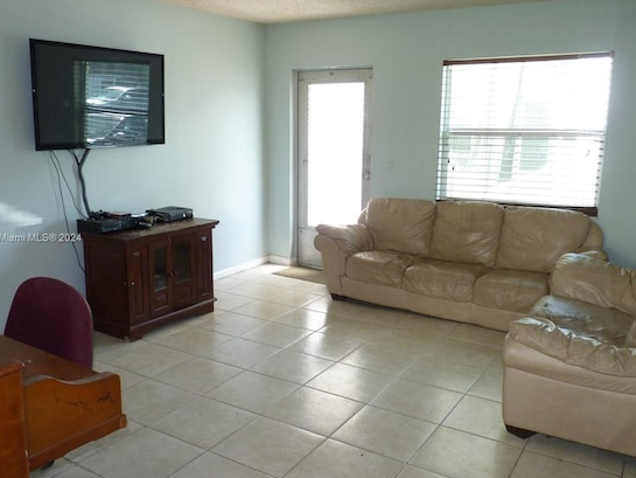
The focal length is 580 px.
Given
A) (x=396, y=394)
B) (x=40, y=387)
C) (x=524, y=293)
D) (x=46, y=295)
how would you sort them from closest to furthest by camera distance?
1. (x=40, y=387)
2. (x=46, y=295)
3. (x=396, y=394)
4. (x=524, y=293)

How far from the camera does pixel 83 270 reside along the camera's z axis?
451 cm

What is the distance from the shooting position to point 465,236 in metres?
5.06

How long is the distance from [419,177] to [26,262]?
3.49 metres

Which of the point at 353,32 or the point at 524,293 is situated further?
the point at 353,32

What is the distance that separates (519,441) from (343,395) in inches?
39.2

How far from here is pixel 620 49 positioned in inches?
179

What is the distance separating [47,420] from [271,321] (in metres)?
3.22

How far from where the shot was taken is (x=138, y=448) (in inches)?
111

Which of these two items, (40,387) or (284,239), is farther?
(284,239)

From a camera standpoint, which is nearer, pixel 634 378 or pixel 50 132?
pixel 634 378

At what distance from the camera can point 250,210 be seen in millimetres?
6300

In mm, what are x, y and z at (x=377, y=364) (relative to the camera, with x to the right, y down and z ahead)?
(399, 839, 3890)

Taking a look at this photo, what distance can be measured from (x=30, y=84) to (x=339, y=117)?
3.07 meters

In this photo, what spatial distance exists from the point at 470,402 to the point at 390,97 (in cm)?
323

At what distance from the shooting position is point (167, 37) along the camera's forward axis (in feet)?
16.4

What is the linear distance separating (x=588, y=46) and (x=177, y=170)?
11.9ft

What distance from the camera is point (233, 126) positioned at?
233 inches

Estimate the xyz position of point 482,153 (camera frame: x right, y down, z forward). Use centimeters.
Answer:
(150, -78, 531)

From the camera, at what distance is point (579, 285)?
394cm

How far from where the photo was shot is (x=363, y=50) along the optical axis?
5682 millimetres

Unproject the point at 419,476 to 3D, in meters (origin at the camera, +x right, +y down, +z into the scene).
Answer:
(0.46, 1.08, 2.65)

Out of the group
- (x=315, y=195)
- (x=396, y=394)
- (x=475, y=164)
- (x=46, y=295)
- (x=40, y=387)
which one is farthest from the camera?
(x=315, y=195)
